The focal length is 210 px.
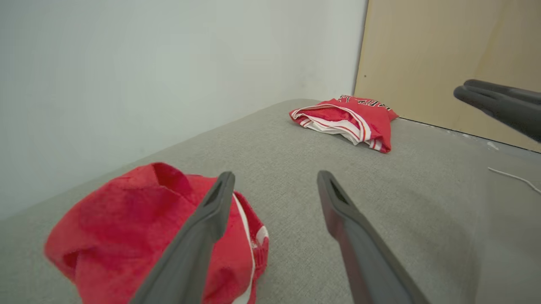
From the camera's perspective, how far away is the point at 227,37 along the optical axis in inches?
25.63

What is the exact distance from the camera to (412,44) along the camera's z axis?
3.208 feet

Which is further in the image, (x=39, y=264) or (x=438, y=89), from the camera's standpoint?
(x=438, y=89)

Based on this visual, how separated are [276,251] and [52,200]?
344 millimetres

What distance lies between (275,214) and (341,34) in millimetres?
1112

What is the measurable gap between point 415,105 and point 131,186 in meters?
1.322

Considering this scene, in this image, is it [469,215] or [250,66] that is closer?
[469,215]

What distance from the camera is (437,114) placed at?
102.8 cm

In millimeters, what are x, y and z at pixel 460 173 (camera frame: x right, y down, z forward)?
(287, 39, 293)

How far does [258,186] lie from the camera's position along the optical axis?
277mm

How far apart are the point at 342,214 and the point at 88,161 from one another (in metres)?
0.644

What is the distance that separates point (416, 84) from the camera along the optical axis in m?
1.037

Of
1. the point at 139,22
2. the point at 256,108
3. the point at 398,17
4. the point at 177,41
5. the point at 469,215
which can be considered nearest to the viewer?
the point at 469,215

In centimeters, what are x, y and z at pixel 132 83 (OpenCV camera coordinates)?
(-34.1, -16.2, 52.1)

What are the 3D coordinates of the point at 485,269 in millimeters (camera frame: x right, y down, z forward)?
(203, 114, 176)

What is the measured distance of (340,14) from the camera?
3.252ft

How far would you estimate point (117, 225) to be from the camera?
0.122 metres

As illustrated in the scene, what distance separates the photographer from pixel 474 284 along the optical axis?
0.544 feet

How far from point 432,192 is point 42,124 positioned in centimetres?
73.2

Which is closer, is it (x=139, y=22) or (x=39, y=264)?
(x=39, y=264)

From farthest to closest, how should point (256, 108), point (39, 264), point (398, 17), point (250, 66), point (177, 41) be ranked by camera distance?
point (398, 17) > point (256, 108) > point (250, 66) > point (177, 41) > point (39, 264)

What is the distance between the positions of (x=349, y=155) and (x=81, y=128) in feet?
1.949

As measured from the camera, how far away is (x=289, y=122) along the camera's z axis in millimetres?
463
